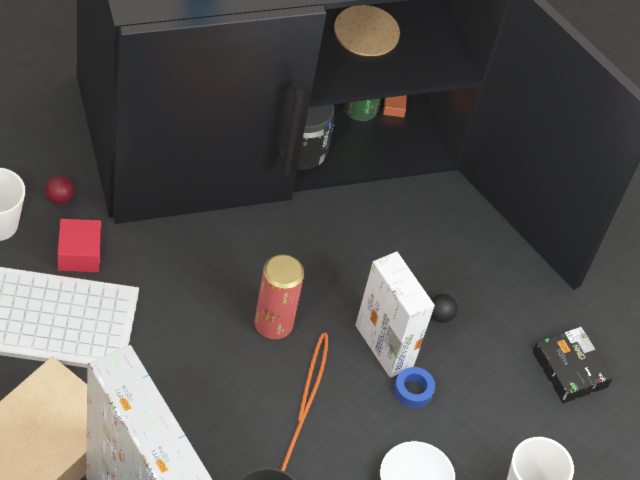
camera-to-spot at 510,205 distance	2.27 m.
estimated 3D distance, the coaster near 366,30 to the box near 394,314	0.42 m.
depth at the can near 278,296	2.05 m.
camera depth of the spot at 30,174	2.24 m.
